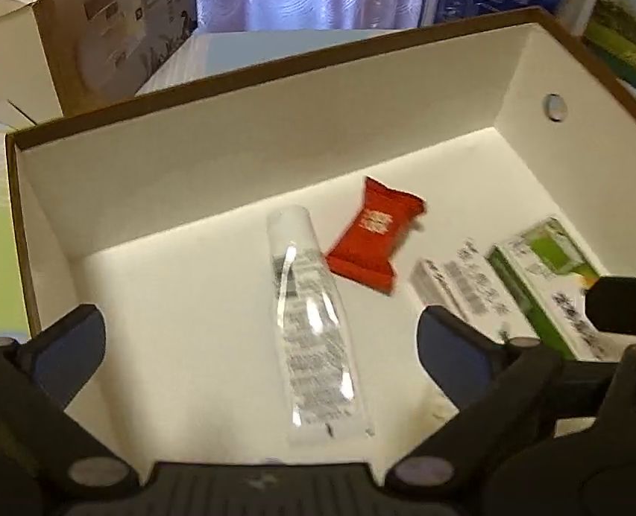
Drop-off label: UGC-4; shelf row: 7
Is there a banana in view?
No, there isn't.
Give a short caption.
Small packaged items between gripper jaws
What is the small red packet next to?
The red packet is next to the white squeeze tube.
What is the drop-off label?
The drop-off label is UGC-4.
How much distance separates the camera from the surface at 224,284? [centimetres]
33.3 cm.
